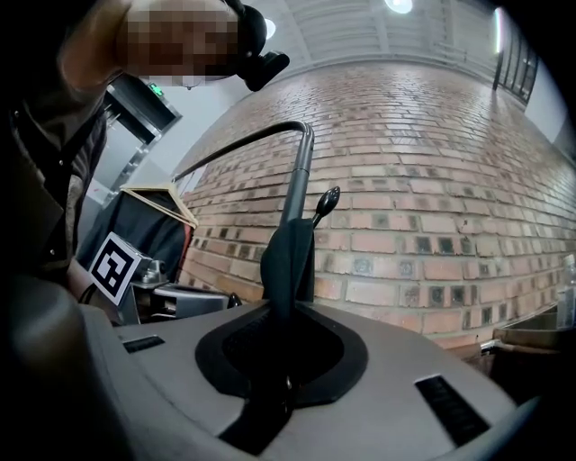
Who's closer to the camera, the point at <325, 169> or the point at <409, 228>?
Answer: point at <409, 228>
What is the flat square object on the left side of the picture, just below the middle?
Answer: It is a square marker with a black and white pattern.
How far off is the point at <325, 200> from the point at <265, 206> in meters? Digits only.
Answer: 0.387
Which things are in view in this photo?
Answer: In view are a person with a blurred face, a brick wall, a curved dark pole, a black and white square marker, a grey surface and ceiling lights.
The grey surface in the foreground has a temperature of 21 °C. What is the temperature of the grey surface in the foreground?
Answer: 21 °C
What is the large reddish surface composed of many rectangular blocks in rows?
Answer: It is a brick wall.
